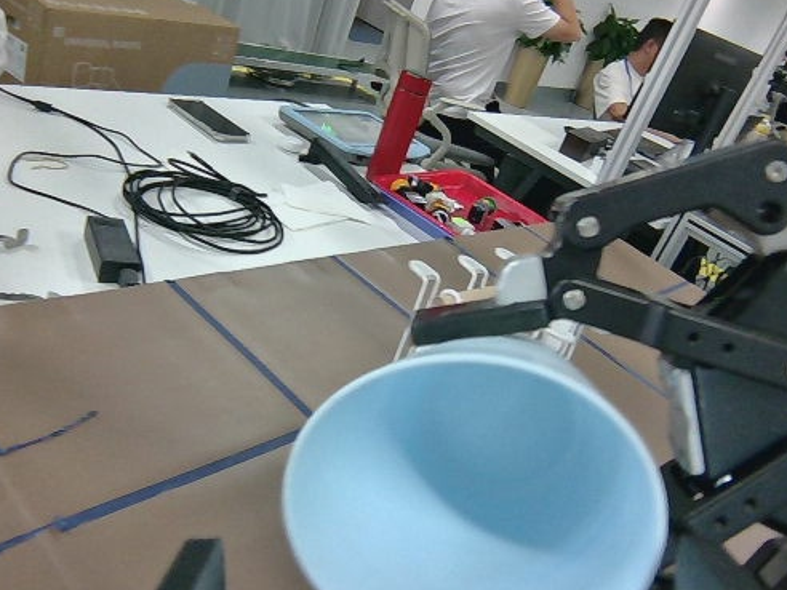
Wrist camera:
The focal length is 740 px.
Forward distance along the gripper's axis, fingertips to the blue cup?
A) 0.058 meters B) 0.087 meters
A)
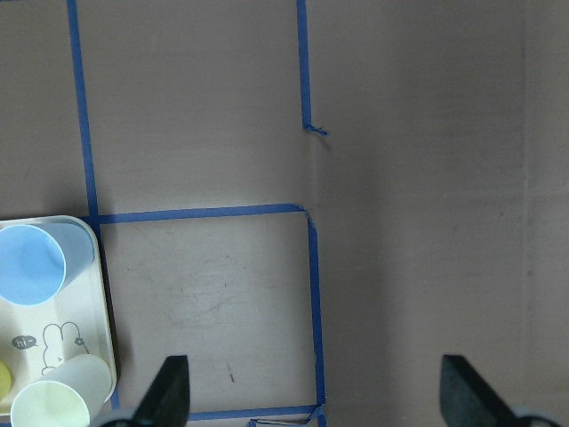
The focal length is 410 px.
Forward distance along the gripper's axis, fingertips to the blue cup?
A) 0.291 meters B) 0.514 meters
A)
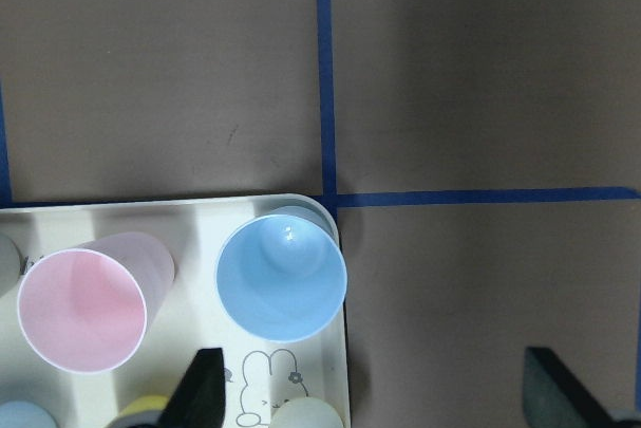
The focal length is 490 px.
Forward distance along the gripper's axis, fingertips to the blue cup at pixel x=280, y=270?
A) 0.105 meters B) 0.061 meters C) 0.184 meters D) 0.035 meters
C)
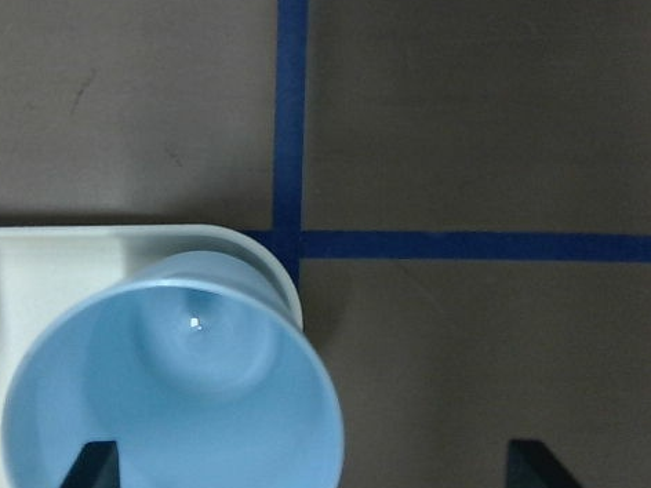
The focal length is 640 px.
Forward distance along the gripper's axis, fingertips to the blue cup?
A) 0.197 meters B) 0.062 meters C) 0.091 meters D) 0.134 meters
B)
